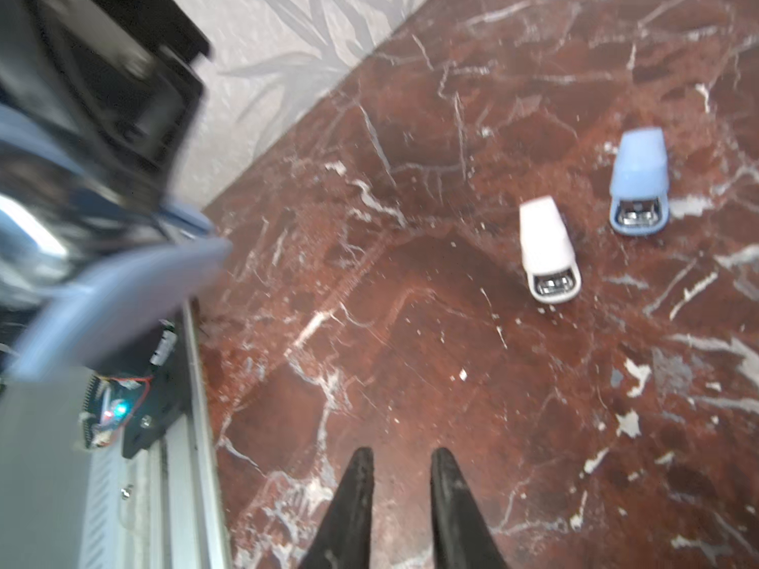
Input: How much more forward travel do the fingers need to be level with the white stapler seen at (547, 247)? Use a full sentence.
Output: Measured along the approach axis, the fingertips are short of the white stapler seen at (547, 247) by 106 millimetres.
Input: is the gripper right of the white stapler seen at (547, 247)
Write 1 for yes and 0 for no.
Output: 0
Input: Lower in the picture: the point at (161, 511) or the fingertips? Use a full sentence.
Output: In the picture, the point at (161, 511) appears lower than the fingertips.
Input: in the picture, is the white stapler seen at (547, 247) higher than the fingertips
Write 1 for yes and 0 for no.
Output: 1.
